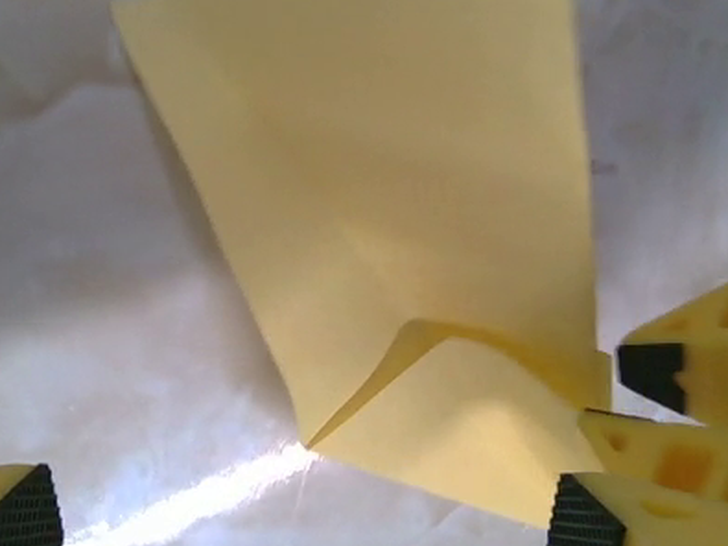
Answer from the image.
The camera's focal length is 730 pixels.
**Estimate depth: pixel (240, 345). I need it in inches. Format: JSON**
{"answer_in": 6.7}

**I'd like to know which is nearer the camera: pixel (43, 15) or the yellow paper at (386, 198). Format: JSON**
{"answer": "pixel (43, 15)"}

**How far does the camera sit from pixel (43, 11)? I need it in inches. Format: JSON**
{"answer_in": 5.5}

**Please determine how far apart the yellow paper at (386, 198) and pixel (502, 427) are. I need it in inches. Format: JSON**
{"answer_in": 2.7}

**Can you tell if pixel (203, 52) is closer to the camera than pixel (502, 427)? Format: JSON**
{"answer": true}

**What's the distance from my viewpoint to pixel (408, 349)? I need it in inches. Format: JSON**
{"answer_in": 7.5}

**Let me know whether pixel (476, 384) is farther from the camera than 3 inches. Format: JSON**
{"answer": true}

